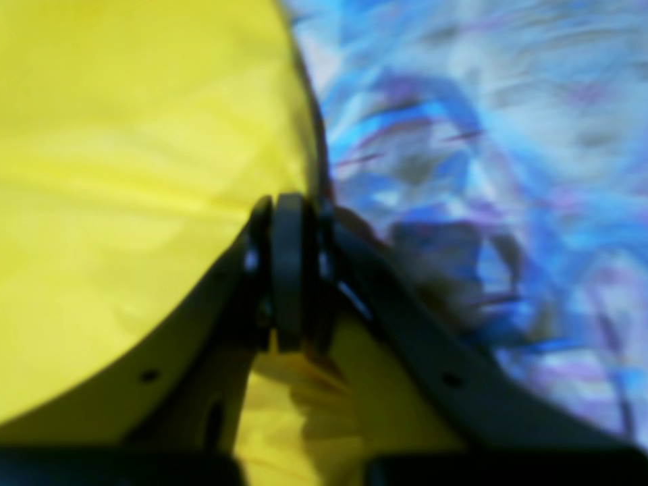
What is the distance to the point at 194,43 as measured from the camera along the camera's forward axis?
5.51 inches

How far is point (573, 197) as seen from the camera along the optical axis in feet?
0.47

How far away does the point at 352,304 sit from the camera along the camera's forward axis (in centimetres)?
8.0

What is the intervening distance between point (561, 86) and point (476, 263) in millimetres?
72

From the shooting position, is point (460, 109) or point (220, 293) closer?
point (220, 293)

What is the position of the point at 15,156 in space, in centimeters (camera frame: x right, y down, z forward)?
(-12.2, -3.4, 13.7)

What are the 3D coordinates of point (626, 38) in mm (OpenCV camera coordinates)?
(111, -75, 143)

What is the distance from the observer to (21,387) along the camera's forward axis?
0.13 m

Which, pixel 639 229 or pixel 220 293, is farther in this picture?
pixel 639 229

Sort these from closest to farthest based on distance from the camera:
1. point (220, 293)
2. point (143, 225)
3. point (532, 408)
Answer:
point (532, 408)
point (220, 293)
point (143, 225)

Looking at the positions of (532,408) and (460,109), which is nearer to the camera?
(532,408)

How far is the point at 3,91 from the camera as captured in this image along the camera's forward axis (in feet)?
0.45

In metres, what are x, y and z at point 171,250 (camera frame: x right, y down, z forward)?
(-0.059, 0.003, 0.137)

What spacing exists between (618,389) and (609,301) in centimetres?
3.3

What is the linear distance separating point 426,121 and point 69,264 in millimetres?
147

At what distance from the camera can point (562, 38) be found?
142mm

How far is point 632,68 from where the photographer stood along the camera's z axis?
14.3 cm

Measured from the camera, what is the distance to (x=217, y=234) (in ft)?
0.45

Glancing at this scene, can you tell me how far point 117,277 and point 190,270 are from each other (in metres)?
0.03

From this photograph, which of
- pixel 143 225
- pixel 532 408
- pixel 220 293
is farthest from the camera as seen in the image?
pixel 143 225

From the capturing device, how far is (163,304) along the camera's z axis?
5.37 inches

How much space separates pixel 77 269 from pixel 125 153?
4.9 cm

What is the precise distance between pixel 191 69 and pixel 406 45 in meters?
0.08
